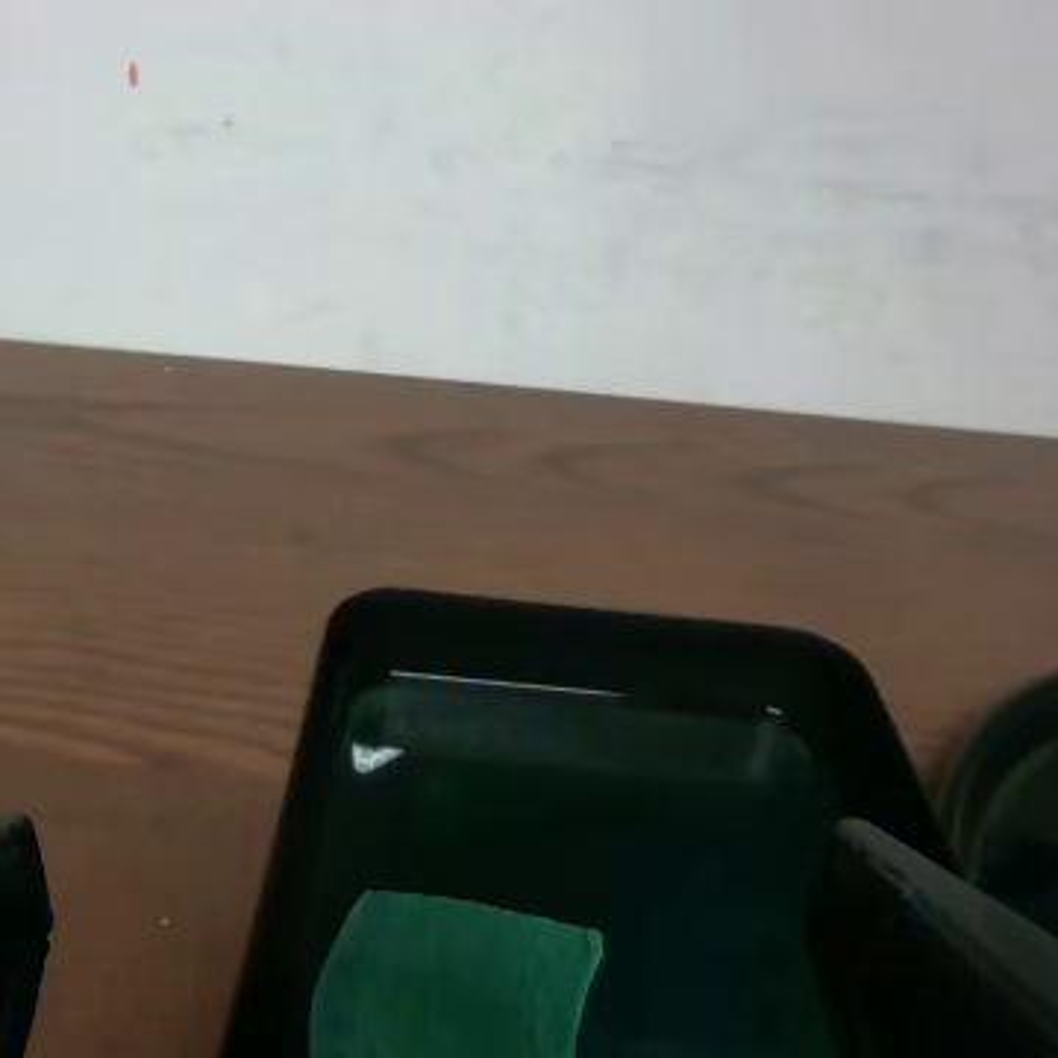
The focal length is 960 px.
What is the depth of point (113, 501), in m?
0.463
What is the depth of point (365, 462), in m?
0.513
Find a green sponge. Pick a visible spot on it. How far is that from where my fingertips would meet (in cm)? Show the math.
Where the fingertips would meet: pixel (419, 868), depth ≈ 9.5 cm
Green sponge: pixel (454, 985), depth ≈ 22.7 cm
Ahead = object depth - fingertip depth = 22.7 - 9.5 = 13.2 cm
Right of the fingertips ≈ 0.7 cm
Down from the fingertips ≈ 7.5 cm
Distance = √(ahead² + right² + down²) = √(13.2² + 0.7² + 7.5²) = 15.2 cm
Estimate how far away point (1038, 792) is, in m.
0.330
